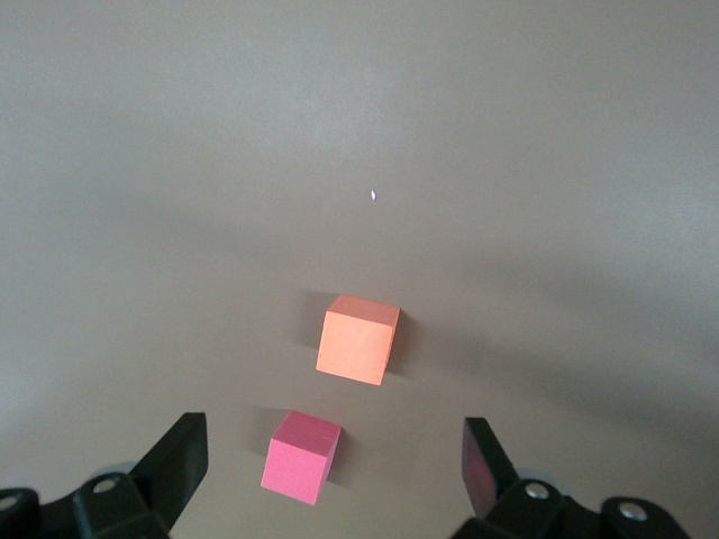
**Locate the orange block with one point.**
<356, 338>

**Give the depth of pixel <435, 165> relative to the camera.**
40.5 cm.

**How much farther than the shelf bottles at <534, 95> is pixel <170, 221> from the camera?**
Not found.

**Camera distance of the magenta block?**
43.4 cm.

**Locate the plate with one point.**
Not found.

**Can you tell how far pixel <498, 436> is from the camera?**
45.1 cm.

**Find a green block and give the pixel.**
Not in this picture.

